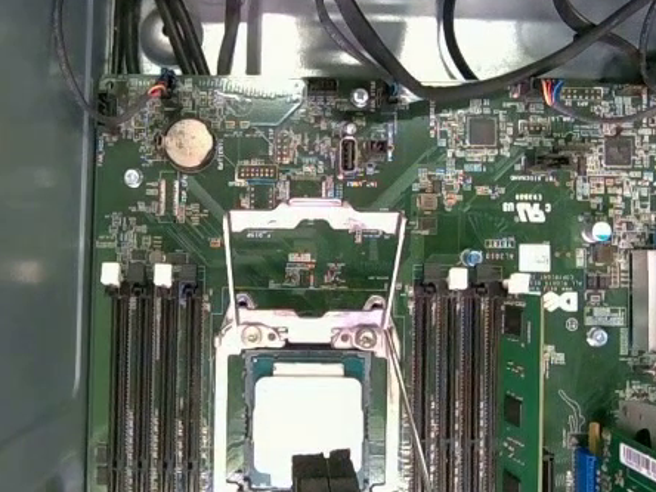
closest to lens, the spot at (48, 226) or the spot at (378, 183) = spot at (48, 226)
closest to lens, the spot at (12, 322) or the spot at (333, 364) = spot at (12, 322)
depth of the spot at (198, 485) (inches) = 9.3
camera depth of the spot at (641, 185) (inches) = 10.0
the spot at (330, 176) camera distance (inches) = 9.7
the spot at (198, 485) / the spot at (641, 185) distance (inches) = 8.8
